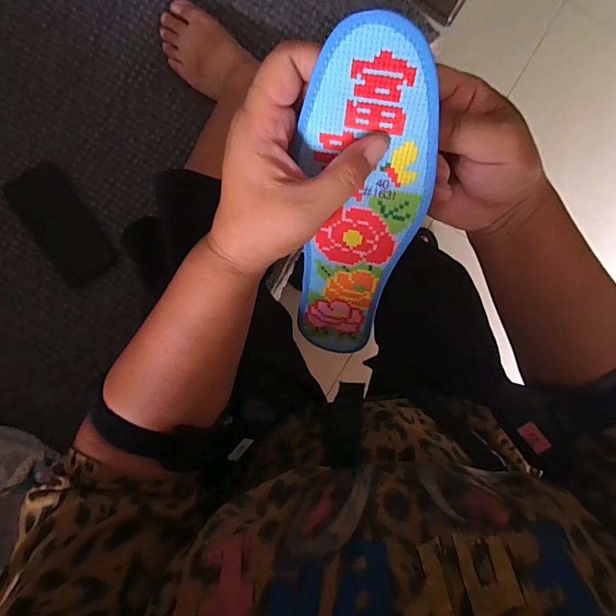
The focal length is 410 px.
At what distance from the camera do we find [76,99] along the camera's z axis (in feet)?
1.878

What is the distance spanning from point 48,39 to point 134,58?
0.115m

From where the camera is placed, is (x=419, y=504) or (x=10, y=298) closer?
(x=419, y=504)

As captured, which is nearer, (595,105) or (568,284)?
(568,284)

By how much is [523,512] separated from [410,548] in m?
0.066

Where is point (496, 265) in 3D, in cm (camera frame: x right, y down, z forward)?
(13.7, -3.1, 29.8)

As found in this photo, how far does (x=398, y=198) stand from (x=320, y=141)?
0.178 ft

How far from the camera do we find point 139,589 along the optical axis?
8.86 inches

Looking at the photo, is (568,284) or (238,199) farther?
(568,284)

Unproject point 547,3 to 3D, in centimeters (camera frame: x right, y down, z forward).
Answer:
(58.8, -74.7, 101.9)

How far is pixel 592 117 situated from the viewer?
118.6 cm

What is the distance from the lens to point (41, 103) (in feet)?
1.859

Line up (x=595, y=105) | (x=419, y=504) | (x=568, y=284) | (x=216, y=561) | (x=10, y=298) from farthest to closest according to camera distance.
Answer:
(x=595, y=105) → (x=10, y=298) → (x=568, y=284) → (x=419, y=504) → (x=216, y=561)

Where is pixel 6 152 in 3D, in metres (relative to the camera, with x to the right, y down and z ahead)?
(-0.408, -0.211, 0.557)

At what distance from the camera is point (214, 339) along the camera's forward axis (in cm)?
26.9

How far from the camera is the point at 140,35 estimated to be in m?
0.576

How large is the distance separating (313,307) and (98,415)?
0.174 meters

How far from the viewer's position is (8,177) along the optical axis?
0.556 metres

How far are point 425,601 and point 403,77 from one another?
0.258 m

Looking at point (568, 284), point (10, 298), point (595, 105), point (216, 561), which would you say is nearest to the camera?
point (216, 561)

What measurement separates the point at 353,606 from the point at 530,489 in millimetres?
136

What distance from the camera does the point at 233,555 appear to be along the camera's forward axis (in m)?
0.203

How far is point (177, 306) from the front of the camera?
0.264m
